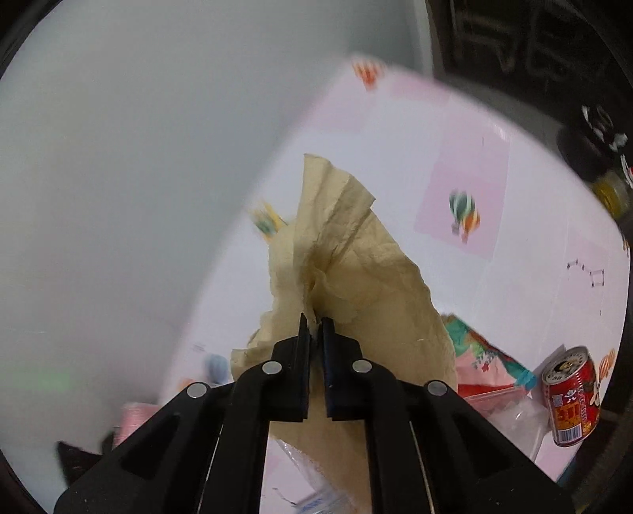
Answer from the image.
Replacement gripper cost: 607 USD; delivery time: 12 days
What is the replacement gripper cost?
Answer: 607 USD
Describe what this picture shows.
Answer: A black two-fingered gripper holds a crumpled piece of tan paper above a white and pink table with hot-air balloon pictures, with a can and some packaging nearby.
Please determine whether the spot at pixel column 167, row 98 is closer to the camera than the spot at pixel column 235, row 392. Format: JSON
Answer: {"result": false}
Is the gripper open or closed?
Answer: Mostly closed
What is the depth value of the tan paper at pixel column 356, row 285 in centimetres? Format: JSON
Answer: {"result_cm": 12.7}
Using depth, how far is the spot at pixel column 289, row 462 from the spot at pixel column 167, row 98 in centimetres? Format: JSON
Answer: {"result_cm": 46.1}
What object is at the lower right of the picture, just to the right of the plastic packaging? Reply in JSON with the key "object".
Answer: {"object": "red drink can"}
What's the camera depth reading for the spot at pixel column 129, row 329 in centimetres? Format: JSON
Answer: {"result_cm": 27.3}
